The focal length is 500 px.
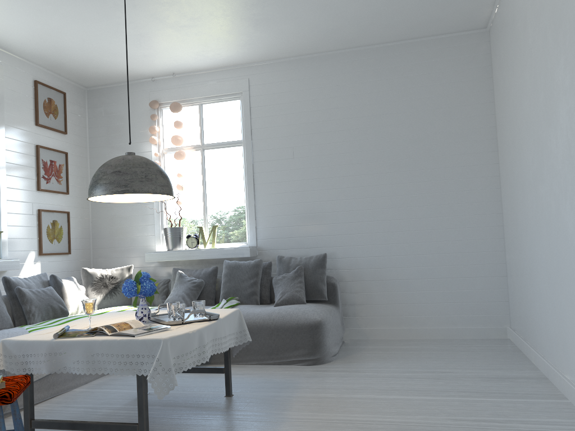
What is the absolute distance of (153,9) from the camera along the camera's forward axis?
5.08 metres

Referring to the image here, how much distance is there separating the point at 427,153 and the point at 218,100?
114 inches

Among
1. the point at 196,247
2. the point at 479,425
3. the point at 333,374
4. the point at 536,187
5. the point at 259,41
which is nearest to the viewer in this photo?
the point at 479,425

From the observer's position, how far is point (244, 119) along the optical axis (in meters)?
6.69

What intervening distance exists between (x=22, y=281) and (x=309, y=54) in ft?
14.3

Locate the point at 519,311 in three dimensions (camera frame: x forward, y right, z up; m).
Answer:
(5.20, 2.43, -0.91)

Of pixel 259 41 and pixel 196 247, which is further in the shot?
pixel 196 247

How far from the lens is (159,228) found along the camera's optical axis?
274 inches

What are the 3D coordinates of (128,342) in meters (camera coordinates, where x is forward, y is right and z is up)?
(2.79, -0.89, -0.66)

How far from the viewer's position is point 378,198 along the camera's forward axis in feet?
20.4

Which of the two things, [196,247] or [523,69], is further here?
[196,247]

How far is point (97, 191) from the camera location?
3290 millimetres

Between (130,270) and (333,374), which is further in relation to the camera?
(130,270)

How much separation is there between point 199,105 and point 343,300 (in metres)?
3.32

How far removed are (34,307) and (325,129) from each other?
156 inches

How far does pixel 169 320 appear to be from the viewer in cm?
349

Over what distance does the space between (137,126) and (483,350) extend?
210 inches

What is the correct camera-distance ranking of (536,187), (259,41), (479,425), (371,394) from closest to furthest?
(479,425), (371,394), (536,187), (259,41)

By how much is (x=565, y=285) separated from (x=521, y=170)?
5.02ft

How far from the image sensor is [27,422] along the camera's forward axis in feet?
9.76

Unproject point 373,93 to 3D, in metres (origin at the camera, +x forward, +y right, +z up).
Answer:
(6.29, 1.08, 1.66)

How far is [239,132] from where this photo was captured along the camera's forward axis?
679cm

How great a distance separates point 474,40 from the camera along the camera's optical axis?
6.01m
